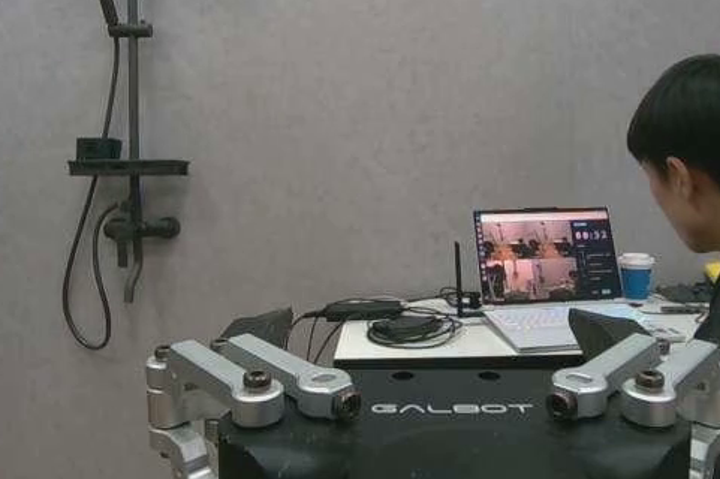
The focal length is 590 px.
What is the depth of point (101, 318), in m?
1.595
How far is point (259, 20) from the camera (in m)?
1.589
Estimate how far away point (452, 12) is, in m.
1.601
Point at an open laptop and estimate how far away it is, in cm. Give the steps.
Pixel: (544, 273)
Endpoints: (482, 283), (618, 271)
Apparent span = sqrt((618 - 482)**2 + (283 - 271)**2) = 137 px
Physical span ~ 33.7 cm
Distance = focal length * physical span / apparent span = 590 * 33.7 / 137 = 145.1 cm
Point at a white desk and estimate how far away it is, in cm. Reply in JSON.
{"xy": [382, 349], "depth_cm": 114.4}
